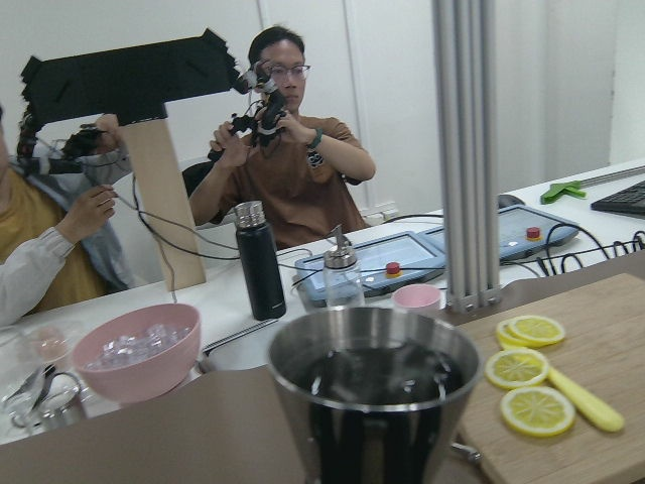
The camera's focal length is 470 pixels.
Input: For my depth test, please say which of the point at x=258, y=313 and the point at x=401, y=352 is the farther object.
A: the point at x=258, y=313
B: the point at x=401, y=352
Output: A
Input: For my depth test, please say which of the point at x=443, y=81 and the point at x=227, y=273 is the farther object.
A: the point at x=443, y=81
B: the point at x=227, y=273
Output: B
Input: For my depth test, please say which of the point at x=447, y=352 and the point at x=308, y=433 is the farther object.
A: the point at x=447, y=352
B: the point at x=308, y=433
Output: A
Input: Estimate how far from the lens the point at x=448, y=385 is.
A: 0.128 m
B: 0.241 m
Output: B
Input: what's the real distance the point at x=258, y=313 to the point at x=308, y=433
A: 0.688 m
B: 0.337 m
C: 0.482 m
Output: A
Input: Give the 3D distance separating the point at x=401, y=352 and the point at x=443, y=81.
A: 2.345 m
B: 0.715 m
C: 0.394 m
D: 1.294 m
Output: C
